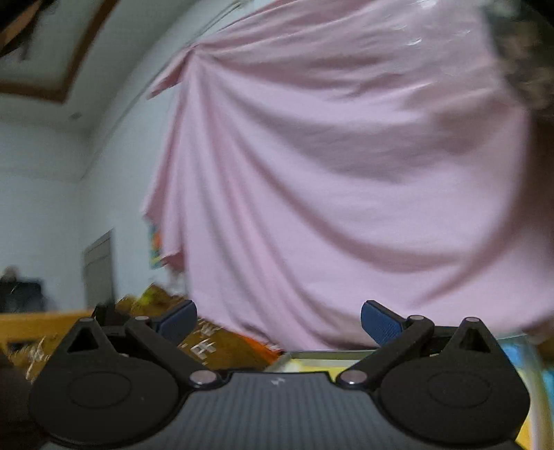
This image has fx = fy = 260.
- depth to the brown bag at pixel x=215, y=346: 34.5cm
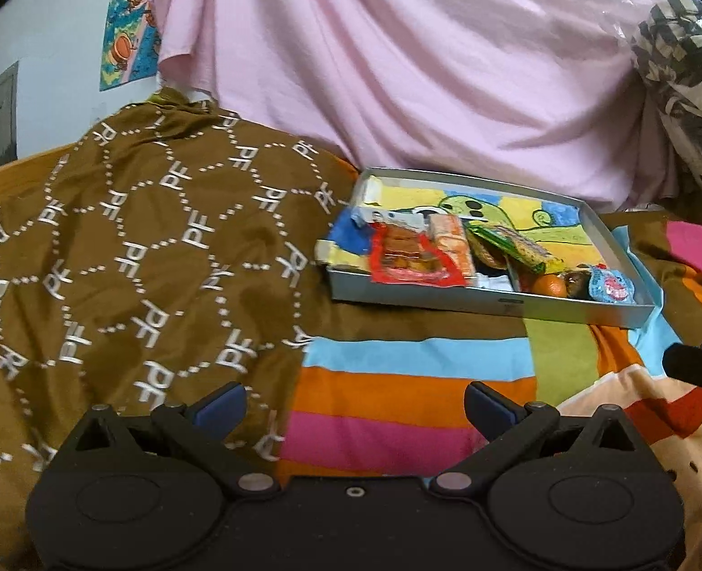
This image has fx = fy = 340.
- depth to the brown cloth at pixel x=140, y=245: 26.5cm
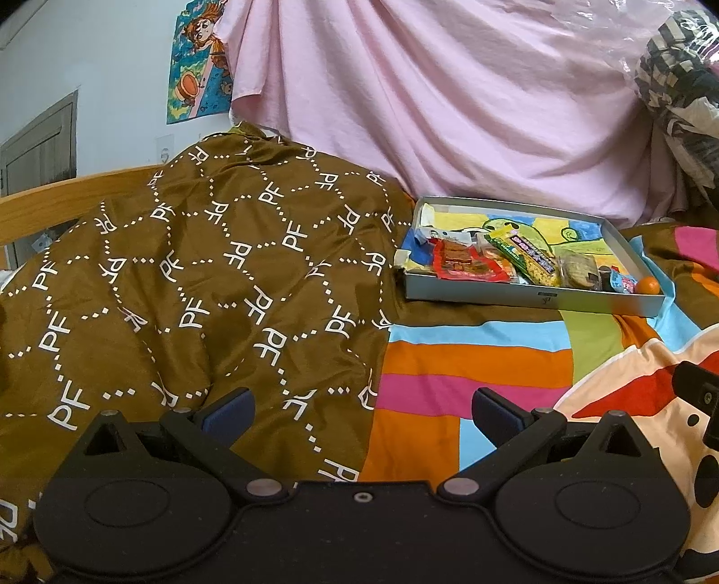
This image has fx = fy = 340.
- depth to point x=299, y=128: 53.7cm
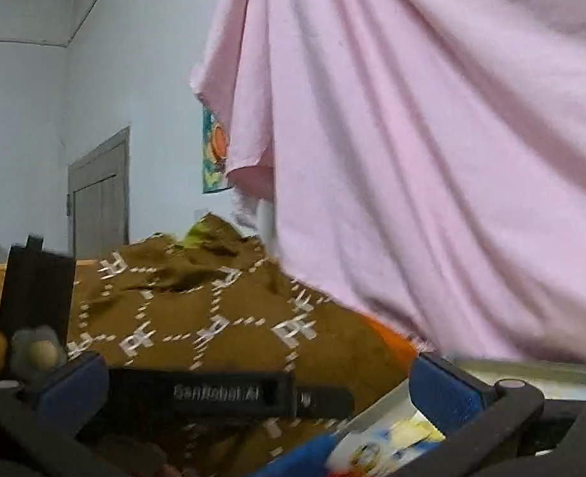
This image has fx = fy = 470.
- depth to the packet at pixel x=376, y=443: 30.1cm
